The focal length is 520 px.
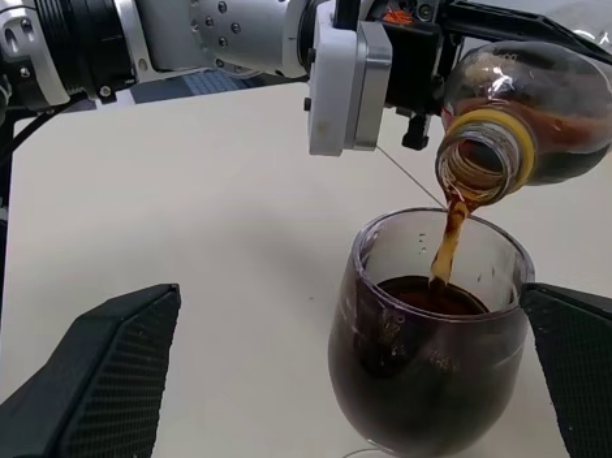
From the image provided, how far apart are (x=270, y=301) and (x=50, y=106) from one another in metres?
0.180

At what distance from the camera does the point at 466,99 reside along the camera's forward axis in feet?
0.547

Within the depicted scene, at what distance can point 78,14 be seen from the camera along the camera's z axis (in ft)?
0.792

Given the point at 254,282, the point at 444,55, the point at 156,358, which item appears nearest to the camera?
the point at 156,358

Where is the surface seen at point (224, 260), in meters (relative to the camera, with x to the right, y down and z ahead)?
(-0.061, 0.024, 0.384)

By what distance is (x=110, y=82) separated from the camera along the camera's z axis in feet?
0.855

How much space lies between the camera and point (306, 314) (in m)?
0.345

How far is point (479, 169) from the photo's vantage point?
0.518ft

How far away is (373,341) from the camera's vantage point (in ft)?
0.552

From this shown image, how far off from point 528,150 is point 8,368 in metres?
0.302

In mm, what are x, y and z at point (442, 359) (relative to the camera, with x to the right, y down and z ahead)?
(42, 41, 159)

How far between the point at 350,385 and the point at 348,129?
0.098 m

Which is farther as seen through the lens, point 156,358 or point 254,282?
point 254,282

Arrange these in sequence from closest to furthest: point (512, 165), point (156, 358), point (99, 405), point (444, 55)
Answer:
point (99, 405), point (156, 358), point (512, 165), point (444, 55)

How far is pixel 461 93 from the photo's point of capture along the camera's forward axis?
0.554ft

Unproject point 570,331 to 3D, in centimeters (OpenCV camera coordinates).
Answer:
(4.4, 1.7, 8.5)

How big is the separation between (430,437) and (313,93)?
0.134 meters

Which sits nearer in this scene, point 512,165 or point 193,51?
point 512,165

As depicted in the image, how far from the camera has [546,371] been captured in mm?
99

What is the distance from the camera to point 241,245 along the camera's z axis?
1.318 feet

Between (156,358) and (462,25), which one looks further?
(462,25)
